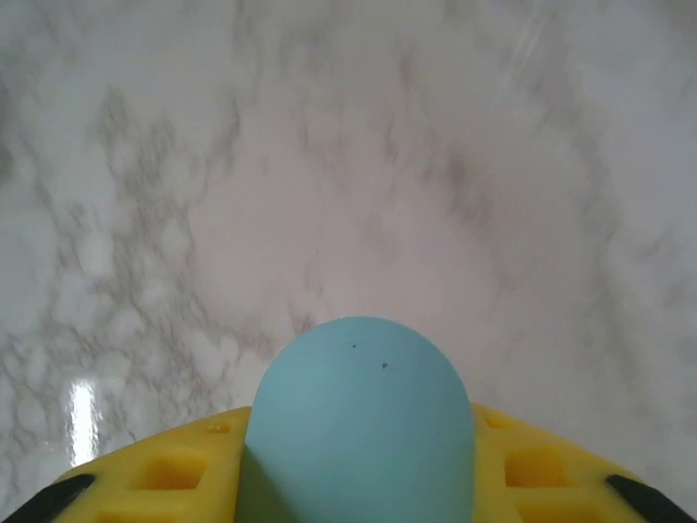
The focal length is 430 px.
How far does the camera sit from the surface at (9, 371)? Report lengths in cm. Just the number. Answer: 24
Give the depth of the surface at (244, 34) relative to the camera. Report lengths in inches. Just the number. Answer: 16
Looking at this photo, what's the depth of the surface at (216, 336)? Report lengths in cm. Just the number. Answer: 26
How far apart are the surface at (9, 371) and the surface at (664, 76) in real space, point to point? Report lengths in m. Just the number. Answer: 0.61
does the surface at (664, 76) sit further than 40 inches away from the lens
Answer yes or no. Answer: No
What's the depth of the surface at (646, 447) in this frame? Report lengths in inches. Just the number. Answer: 10
